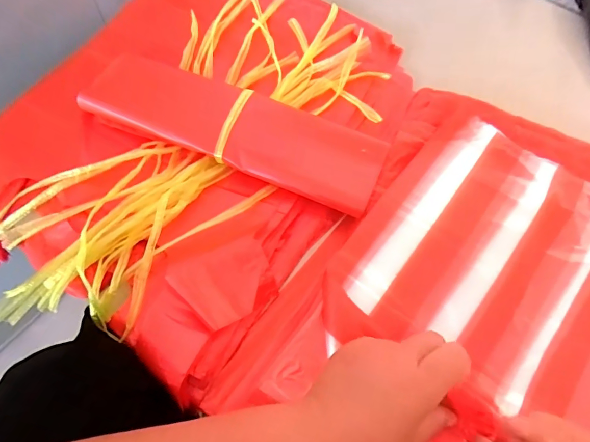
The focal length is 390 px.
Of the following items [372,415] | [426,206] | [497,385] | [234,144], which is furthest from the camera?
[234,144]

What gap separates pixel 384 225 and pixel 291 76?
0.795ft

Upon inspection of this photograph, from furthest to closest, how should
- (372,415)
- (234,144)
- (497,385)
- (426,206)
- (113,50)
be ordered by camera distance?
(113,50) > (234,144) > (426,206) > (497,385) > (372,415)

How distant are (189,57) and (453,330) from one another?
46.0cm

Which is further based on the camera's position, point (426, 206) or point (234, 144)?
point (234, 144)

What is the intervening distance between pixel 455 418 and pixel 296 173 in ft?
0.922

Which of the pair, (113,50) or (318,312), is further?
(113,50)

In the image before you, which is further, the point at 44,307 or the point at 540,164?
the point at 540,164

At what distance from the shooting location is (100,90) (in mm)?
457

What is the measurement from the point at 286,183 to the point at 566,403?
325mm

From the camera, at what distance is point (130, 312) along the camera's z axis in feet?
1.245

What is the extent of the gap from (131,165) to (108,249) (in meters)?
0.104

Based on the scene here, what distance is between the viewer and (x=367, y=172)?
44.8cm

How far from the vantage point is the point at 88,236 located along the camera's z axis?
15.02 inches

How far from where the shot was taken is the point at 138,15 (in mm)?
565

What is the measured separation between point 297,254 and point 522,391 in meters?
0.242

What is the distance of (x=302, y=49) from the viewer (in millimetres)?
517

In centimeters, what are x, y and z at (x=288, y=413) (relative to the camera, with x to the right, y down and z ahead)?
(-0.4, 13.5, 27.4)

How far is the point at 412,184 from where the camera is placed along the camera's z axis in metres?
0.412

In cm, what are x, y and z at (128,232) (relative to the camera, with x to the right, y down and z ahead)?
(-17.0, 1.2, 40.0)

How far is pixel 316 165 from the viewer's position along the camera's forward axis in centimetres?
45.3

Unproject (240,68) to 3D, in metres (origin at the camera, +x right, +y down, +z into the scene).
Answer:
(-0.073, -0.204, 0.522)

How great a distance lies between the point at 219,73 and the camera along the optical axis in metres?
0.515
